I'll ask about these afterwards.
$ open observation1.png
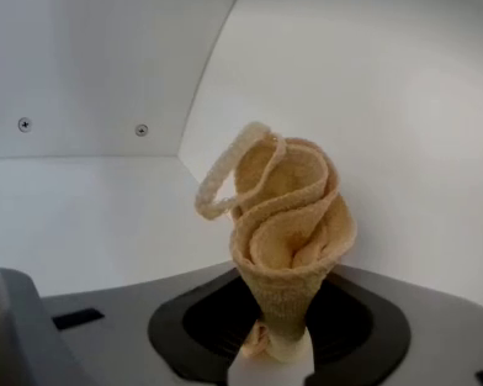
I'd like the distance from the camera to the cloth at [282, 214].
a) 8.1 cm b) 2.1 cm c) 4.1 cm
a)
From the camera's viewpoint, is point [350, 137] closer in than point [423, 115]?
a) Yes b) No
b)
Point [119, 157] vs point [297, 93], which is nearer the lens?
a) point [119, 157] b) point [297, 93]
b)
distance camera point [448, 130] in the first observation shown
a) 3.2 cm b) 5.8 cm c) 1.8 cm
b)
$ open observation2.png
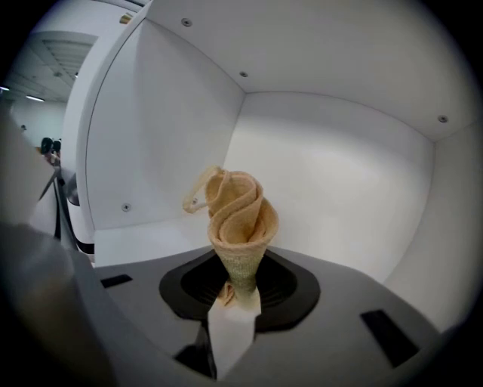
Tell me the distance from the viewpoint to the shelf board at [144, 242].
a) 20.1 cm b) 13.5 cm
b)
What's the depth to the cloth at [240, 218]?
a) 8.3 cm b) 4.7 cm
a)
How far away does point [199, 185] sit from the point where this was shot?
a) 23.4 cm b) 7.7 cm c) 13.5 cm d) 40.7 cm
a)
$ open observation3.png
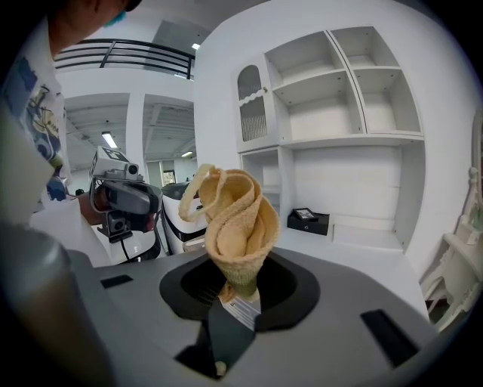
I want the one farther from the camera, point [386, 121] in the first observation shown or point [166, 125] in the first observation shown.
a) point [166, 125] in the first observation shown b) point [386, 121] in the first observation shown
a)
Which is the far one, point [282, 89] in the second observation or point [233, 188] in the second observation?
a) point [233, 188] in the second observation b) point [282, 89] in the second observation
b)
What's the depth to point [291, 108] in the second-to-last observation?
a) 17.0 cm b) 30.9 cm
a)
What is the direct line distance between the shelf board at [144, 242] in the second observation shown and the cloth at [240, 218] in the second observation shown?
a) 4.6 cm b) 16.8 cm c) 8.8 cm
b)
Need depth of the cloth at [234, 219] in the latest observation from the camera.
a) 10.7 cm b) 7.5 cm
b)
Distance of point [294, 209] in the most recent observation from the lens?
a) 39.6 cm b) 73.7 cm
b)
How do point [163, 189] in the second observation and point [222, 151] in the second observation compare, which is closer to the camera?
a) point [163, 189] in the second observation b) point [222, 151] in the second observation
a)
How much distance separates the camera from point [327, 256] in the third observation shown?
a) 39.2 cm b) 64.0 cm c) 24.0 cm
a)
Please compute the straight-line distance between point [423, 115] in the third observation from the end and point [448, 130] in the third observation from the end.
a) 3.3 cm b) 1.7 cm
b)
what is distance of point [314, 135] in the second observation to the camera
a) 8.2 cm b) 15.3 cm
b)
